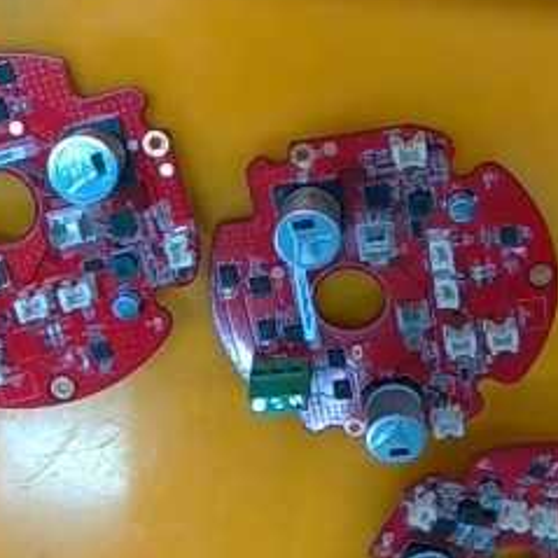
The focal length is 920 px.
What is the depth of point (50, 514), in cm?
27.9
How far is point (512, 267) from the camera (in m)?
0.238
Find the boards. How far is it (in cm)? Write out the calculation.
Position in the image: (377, 274)
Edges: (222, 223), (542, 347)
Span in pixels = sqrt((542 - 222)**2 + (347 - 223)**2) = 343 px
Physical span ~ 9.2 cm
Distance from the camera = focal length * physical span / span in pixels = 920 * 9.2 / 343 = 24.7 cm
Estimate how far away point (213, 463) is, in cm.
27.6
